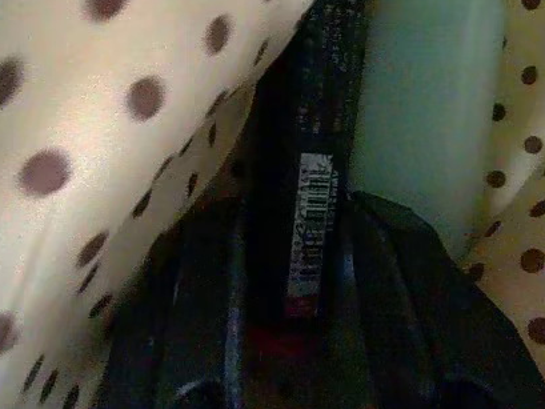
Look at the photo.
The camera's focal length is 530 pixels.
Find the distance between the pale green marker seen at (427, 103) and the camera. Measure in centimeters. Depth: 9.9 cm.
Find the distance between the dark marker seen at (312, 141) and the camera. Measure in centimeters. Depth: 8.9 cm.
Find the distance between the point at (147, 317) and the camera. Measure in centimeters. Depth: 6.6 cm.
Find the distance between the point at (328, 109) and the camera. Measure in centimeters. Depth: 8.8 cm.
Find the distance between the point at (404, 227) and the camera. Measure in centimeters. Depth: 8.2 cm.
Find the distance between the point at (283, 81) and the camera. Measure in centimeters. Depth: 8.7 cm.
